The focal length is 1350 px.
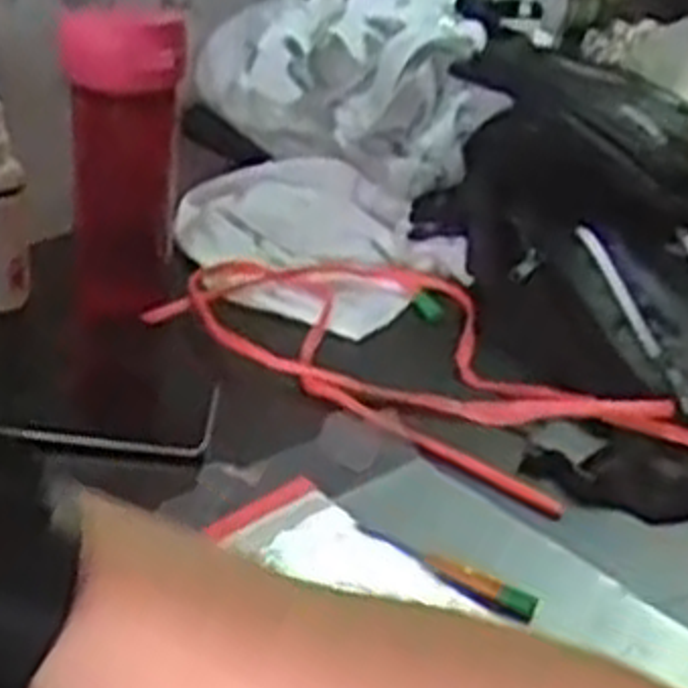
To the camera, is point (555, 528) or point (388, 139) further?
point (388, 139)

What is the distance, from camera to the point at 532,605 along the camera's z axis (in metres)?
0.648

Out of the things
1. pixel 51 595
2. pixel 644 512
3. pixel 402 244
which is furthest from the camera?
pixel 402 244

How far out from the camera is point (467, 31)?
3.601 feet

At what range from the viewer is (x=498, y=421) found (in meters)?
0.801

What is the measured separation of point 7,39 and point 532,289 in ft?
1.397

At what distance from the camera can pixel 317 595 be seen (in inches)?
11.34

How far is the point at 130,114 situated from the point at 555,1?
2.470 feet

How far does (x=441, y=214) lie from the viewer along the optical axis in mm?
998

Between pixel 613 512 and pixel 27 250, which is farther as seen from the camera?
pixel 27 250

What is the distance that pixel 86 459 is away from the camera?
27.62 inches

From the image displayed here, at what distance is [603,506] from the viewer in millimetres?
730

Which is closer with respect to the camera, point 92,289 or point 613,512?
point 613,512

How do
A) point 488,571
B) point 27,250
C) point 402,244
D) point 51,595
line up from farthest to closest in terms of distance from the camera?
point 402,244, point 27,250, point 488,571, point 51,595

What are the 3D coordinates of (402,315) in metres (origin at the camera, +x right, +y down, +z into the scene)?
(0.038, -0.018, 0.895)

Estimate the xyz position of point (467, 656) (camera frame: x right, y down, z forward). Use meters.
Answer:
(0.026, 0.065, 0.278)

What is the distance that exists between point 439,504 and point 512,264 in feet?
0.800

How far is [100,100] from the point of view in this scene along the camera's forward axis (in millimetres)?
794

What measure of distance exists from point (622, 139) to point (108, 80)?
0.359m

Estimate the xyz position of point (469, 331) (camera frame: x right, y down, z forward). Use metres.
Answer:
(0.082, -0.007, 0.894)

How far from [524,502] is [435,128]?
0.392m

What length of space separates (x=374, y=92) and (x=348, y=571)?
0.454 meters
